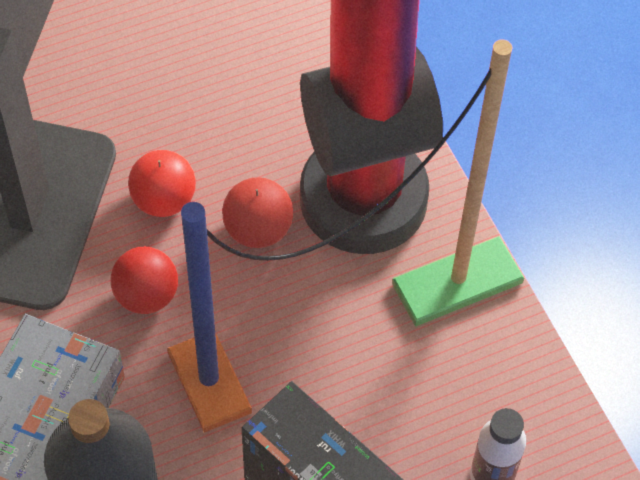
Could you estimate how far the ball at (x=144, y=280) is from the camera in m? 1.6
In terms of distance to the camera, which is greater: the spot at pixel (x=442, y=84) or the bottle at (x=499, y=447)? spot at pixel (x=442, y=84)
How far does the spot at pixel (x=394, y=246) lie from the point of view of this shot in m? 1.7
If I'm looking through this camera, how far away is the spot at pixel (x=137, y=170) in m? 1.6
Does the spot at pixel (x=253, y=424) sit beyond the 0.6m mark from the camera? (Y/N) Y
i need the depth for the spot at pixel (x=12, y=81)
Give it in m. 1.5
